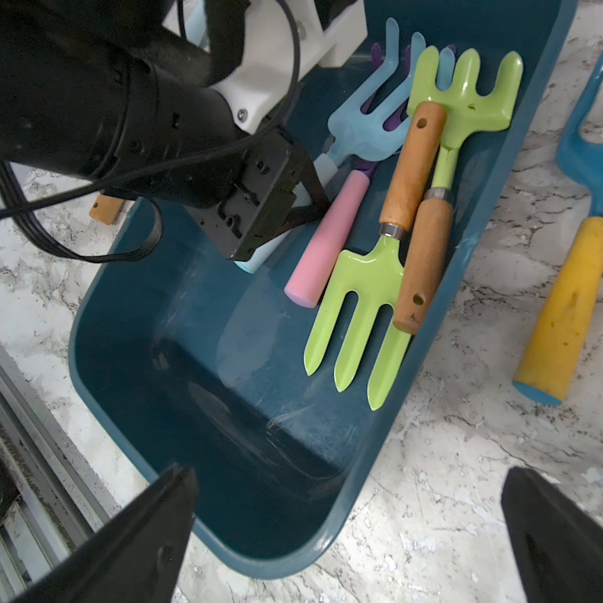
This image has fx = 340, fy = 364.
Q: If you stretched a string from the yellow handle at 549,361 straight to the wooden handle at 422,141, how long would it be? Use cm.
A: Estimated: 14.3 centimetres.
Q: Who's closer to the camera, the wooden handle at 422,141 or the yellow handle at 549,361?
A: Looks like the yellow handle.
